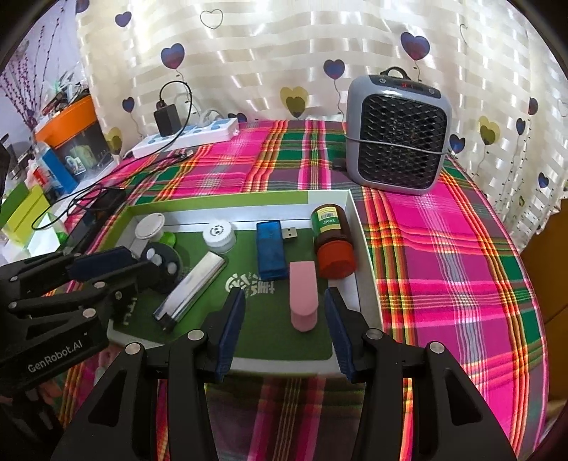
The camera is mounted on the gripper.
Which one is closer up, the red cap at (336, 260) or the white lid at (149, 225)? red cap
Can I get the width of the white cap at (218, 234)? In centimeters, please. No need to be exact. 3
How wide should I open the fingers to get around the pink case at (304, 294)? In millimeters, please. 18
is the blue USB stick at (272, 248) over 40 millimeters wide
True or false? false
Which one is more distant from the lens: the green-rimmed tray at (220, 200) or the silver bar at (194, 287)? green-rimmed tray
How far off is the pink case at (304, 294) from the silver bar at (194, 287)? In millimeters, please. 87
